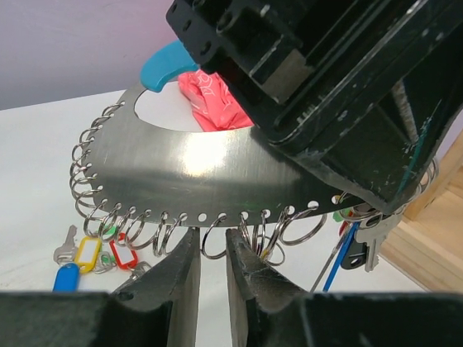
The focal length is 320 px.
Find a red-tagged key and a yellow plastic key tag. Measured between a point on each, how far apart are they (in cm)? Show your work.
Red-tagged key: at (126, 259), depth ≈ 34.5 cm
Yellow plastic key tag: at (89, 245), depth ≈ 35.2 cm
Offset in the image plane ≈ 4.5 cm
Depth offset = 35.2 − 34.5 = 0.7 cm
Straight-line distance = √(offset in the image plane² + depth offset²) = √(4.5² + 0.7²) = 4.6 cm
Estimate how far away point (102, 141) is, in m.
0.180
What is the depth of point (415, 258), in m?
0.362
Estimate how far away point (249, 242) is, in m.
0.128
